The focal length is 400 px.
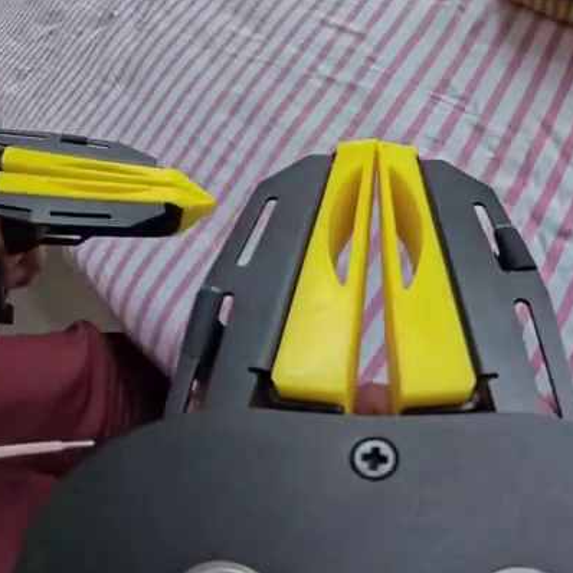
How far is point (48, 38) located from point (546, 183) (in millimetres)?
1260

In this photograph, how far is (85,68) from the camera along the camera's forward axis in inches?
32.02

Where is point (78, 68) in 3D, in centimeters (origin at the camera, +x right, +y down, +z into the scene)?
(-52.8, -46.7, 82.5)

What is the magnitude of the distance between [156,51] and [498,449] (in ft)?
2.877

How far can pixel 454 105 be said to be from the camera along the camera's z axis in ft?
1.587

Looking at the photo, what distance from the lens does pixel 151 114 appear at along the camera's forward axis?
703 millimetres

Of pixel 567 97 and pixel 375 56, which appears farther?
pixel 375 56

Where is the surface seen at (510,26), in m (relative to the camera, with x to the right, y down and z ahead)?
(0.332, -0.375, 0.450)

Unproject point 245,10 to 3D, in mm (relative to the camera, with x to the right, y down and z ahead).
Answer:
(-100, -501, 642)

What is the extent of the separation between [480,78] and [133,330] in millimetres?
673

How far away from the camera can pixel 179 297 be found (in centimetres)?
62.7

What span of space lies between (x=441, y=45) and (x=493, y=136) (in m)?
0.175

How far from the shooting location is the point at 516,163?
17.59 inches

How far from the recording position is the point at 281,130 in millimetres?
589

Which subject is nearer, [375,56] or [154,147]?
[375,56]

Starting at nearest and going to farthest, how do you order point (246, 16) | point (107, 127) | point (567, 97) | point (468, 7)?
point (567, 97), point (468, 7), point (246, 16), point (107, 127)

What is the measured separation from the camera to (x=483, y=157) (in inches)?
18.28

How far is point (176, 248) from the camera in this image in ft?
2.096

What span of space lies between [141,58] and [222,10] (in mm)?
201

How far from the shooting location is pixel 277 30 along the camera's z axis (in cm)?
61.1

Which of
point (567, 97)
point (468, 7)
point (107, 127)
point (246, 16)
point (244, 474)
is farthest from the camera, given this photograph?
point (107, 127)

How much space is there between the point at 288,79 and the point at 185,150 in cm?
21.6
